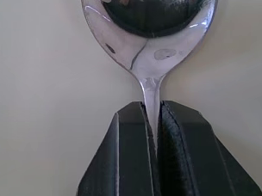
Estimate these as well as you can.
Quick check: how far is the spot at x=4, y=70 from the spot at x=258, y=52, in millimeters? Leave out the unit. 82
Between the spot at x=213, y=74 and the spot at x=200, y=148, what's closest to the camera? spot at x=200, y=148
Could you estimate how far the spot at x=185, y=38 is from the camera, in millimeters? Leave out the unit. 103
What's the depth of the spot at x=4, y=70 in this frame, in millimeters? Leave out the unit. 112
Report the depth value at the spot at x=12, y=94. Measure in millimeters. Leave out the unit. 109
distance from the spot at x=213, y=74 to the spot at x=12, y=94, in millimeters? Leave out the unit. 65
